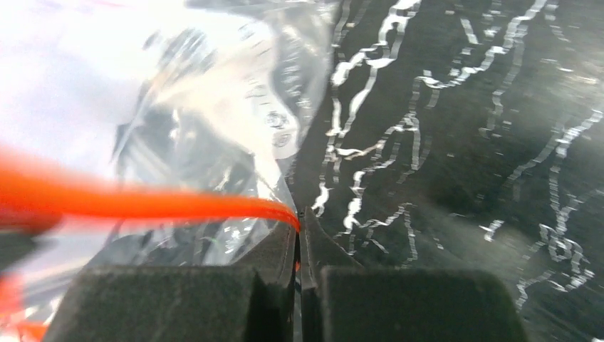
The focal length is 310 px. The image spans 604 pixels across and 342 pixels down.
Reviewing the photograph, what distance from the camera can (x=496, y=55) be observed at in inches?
7.29

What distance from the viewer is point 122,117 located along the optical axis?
532 mm

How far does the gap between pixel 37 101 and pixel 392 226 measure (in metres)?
0.511

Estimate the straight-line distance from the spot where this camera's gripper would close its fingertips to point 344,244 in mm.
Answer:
136

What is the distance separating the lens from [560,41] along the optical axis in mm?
166

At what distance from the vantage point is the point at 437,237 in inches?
8.67

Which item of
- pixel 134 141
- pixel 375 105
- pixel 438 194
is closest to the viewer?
pixel 438 194

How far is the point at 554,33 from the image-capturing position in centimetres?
16.8

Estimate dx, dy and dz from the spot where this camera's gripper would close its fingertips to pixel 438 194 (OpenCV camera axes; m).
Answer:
(0.097, -0.004, 0.067)

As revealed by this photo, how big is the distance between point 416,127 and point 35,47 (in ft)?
1.615

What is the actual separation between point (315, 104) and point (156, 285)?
25.5cm

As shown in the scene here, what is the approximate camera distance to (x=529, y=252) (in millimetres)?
186

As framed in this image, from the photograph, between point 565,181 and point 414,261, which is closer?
point 565,181

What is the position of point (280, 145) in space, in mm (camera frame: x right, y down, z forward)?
(-22, -28, 307)

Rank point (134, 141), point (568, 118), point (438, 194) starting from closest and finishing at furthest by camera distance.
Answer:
point (568, 118) < point (438, 194) < point (134, 141)

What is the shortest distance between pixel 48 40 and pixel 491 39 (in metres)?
0.520

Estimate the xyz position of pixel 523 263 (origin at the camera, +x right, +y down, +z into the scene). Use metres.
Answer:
(0.136, 0.055, 0.189)

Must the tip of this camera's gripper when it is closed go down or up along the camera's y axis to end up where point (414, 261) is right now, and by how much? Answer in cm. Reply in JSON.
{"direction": "down", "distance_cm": 4.7}

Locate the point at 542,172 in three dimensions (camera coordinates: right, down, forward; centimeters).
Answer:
(14.0, -0.1, 17.8)

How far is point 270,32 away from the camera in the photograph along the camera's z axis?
29.1cm

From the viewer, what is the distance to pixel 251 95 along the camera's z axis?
1.051 feet

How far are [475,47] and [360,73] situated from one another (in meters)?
0.081

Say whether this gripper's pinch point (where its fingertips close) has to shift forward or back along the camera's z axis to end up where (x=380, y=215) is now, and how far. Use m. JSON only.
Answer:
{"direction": "forward", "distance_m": 0.098}

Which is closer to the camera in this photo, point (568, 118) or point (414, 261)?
point (568, 118)

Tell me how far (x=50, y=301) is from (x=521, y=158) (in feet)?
2.214

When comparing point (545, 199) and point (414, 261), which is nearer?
point (545, 199)

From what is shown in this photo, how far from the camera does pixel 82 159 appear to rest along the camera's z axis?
0.520 meters
